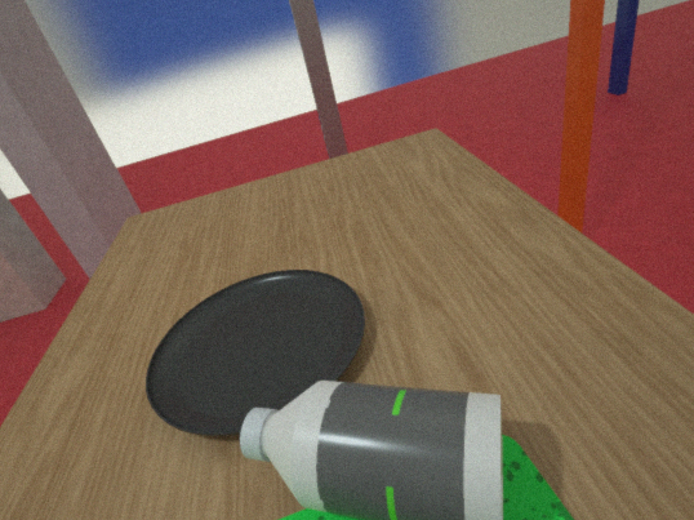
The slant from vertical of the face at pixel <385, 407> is 84°.
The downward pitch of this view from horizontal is 32°.
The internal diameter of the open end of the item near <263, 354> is 0.192 m.
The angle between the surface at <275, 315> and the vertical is 90°.
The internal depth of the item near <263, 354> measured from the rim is 0.013 m.
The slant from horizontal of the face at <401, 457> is 34°.
